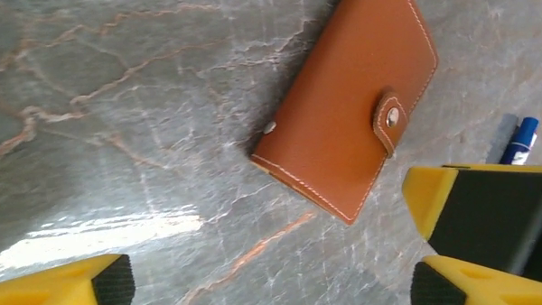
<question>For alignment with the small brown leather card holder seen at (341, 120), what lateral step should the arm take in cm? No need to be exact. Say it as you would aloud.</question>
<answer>right by three centimetres</answer>
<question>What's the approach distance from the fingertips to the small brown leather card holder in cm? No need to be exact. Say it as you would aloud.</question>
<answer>seven centimetres</answer>
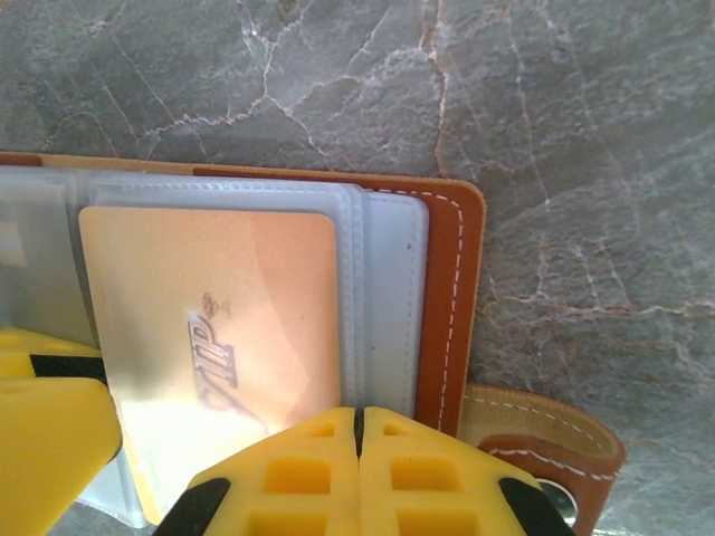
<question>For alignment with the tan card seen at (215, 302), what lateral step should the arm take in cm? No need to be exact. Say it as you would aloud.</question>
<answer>left by three centimetres</answer>
